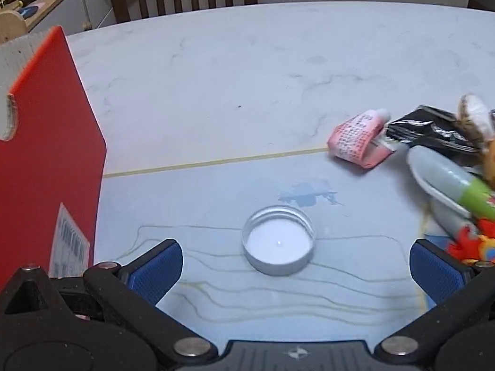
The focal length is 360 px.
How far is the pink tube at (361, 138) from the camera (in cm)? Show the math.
True size ≈ 3.6 cm
Edge pixels: (351, 118), (375, 166)
Size in the image = √((375 − 351)² + (166 − 118)²) = 54 px
Depth = focal length × true size ÷ size in the image = 360 × 3.6 ÷ 54 = 24.0 cm
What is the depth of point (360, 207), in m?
0.215
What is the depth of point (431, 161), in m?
0.198
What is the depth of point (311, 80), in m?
0.319
